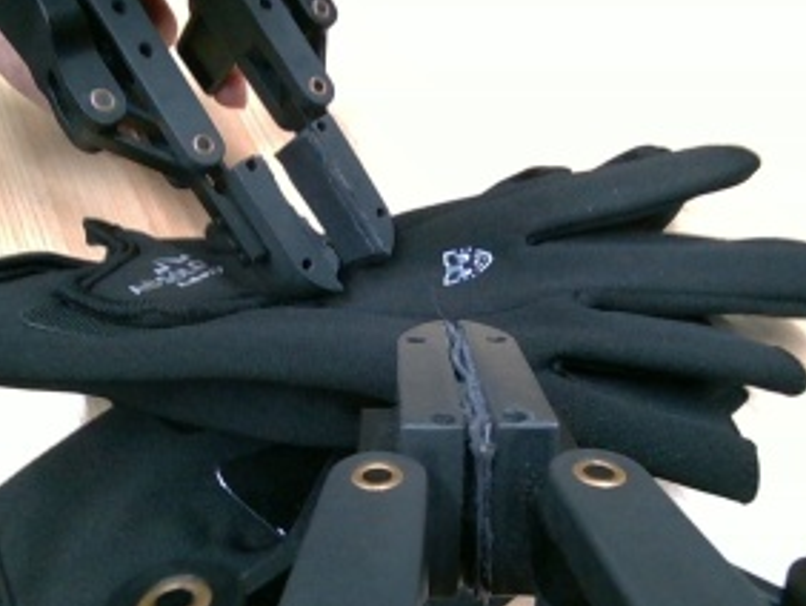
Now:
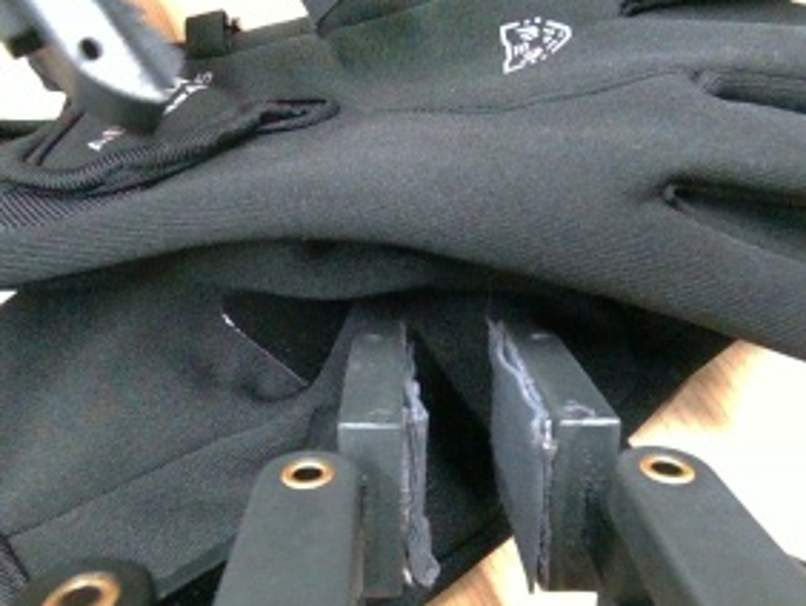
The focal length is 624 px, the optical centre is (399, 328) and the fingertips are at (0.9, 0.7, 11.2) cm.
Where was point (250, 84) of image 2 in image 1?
[248, 280]
